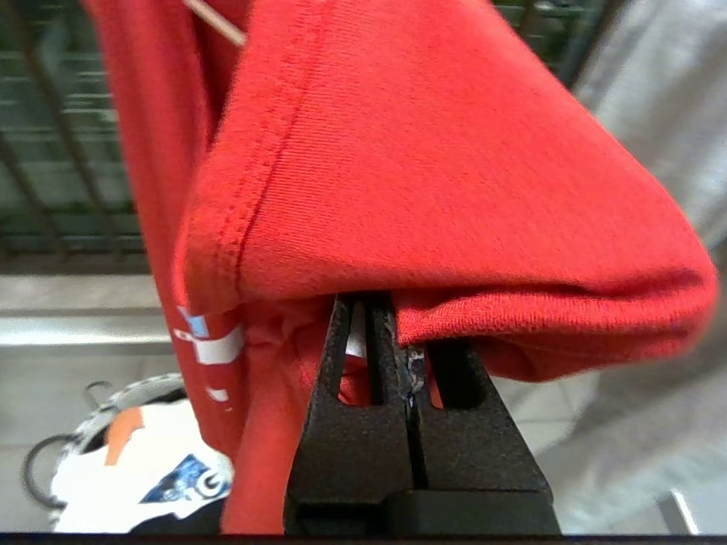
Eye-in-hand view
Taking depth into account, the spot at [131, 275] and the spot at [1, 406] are 17.5in apart.
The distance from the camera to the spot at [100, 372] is 45.7in.
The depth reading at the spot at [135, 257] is 42.2in.
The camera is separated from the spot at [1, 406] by 43.1in.
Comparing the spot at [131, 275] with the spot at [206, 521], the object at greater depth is the spot at [131, 275].
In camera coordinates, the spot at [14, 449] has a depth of 41.7in.
